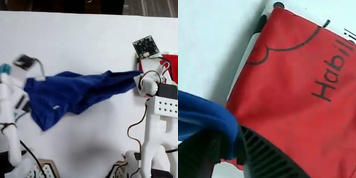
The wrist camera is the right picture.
### Now determine: the spot at x=204, y=33 or the spot at x=220, y=119, which is farther from the camera?
The spot at x=204, y=33.

### Now determine: the spot at x=336, y=148 or the spot at x=276, y=168, which is farther from the camera?
The spot at x=336, y=148.

### In the actual world, the folded red shirt at x=325, y=99 is how far from the spot at x=276, y=168 in cm?
Approximately 13.2 centimeters.

